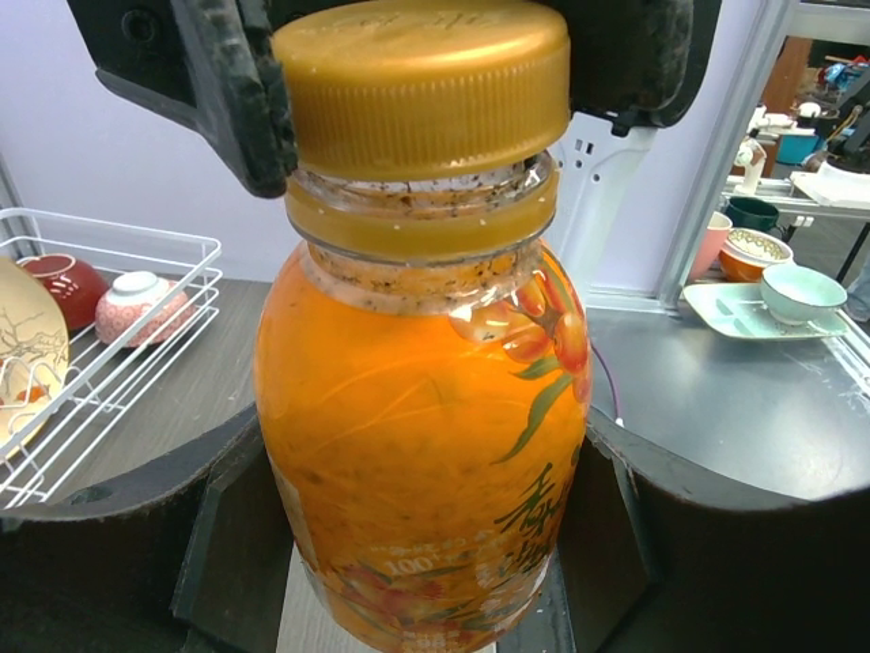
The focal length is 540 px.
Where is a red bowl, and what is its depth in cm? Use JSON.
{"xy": [76, 286], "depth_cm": 64.6}
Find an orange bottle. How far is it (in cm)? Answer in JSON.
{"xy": [424, 367], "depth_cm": 7.3}
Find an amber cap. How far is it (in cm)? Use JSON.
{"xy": [412, 89], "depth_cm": 5.5}
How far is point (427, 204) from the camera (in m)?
0.06
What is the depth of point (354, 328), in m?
0.07
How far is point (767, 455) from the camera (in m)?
0.59
